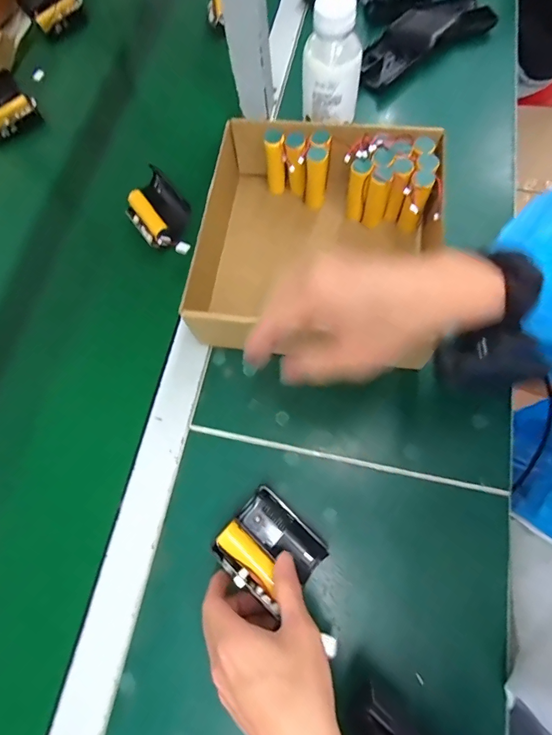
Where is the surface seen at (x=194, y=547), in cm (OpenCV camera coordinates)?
(-7.2, 15.8, 35.8)

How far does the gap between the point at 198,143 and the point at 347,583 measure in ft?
3.135

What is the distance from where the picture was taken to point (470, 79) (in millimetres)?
542

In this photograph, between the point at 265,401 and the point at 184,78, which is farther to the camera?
the point at 184,78

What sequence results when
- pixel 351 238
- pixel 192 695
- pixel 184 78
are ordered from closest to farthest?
1. pixel 192 695
2. pixel 351 238
3. pixel 184 78

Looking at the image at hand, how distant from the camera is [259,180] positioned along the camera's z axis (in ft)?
1.573

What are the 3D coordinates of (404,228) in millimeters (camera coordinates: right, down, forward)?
(146, -160, 457)

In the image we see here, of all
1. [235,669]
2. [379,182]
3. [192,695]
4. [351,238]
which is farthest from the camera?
[351,238]

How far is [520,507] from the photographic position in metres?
0.353

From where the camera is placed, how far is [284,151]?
1.356ft

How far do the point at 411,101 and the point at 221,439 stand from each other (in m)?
0.523

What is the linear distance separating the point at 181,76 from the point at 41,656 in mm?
1073

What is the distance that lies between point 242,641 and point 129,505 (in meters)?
0.165

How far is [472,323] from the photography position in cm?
23.9

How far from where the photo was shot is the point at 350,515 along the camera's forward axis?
0.370 meters

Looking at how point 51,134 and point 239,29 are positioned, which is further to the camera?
point 51,134

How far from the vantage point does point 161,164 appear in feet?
3.123

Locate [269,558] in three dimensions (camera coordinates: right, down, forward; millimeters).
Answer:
(-6, 155, 333)

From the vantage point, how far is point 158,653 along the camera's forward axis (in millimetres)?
339

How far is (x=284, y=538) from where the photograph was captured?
1.161 feet

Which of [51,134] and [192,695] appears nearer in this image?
[192,695]

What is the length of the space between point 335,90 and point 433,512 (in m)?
0.439

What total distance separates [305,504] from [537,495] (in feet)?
0.637
